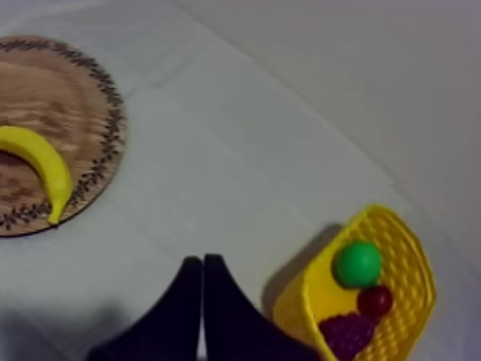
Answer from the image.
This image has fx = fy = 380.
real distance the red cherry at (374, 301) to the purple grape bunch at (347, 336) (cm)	8
